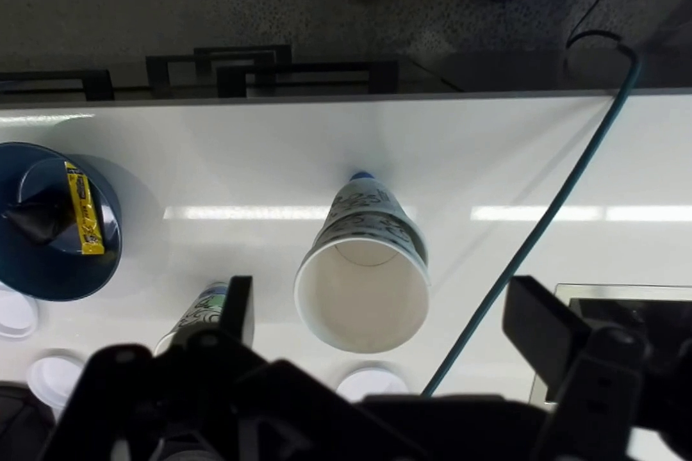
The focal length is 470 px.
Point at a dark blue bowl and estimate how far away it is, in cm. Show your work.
Position in the image: (55, 274)
Edges: (19, 291), (55, 152)
Size in the image = √((55 - 19)² + (291 - 152)²) = 144 px
Real size ≈ 15.6 cm
Depth = focal length × real size / size in the image = 470 × 15.6 / 144 = 50.9 cm
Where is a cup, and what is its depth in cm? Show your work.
Position in the image: (359, 285)
Edges: (334, 346), (404, 212)
Size in the image = √((404 - 334)² + (346 - 212)²) = 151 px
Real size ≈ 11.1 cm
Depth = focal length × real size / size in the image = 470 × 11.1 / 151 = 34.5 cm
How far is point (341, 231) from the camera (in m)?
0.32
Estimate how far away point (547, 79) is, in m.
1.10
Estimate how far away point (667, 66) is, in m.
1.20
